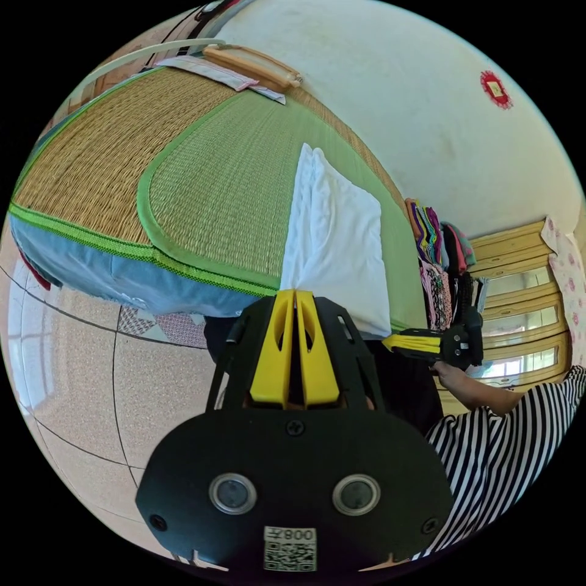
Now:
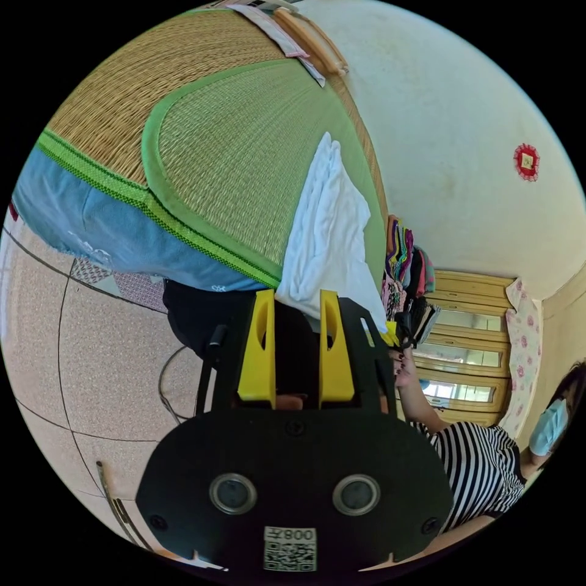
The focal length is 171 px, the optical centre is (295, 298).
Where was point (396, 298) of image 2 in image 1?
[439, 282]
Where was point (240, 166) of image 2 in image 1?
[225, 205]
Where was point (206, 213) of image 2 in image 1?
[205, 252]
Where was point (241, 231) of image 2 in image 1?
[240, 258]
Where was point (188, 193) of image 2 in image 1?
[187, 241]
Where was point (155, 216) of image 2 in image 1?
[164, 265]
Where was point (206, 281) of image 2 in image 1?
[225, 308]
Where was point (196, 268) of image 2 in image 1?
[212, 299]
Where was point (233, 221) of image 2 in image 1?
[231, 252]
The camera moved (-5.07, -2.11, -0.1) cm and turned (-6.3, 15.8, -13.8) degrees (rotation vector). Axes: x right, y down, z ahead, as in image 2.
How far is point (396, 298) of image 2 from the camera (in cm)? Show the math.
In image 1: (439, 282)
Lens distortion: too large to triangulate
Depth by eye: about 119.6 cm
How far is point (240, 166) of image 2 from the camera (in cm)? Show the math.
In image 1: (225, 205)
Lens distortion: too large to triangulate
Depth by eye: about 17.8 cm
